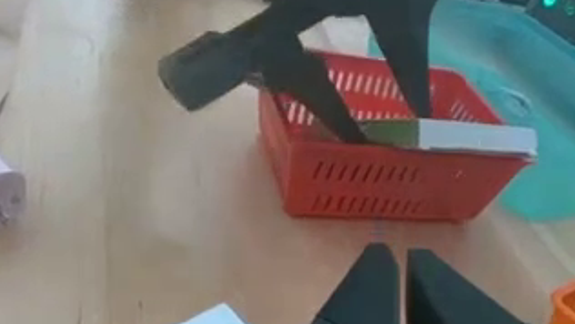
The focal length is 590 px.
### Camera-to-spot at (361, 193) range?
approximately 31.6 cm

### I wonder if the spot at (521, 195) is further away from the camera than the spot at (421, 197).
yes

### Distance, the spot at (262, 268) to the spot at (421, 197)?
approximately 9.9 cm

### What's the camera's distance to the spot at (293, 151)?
approximately 29.4 cm

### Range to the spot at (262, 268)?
approximately 28.8 cm

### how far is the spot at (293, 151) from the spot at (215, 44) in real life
approximately 6.4 cm

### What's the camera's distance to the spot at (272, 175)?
approximately 35.4 cm

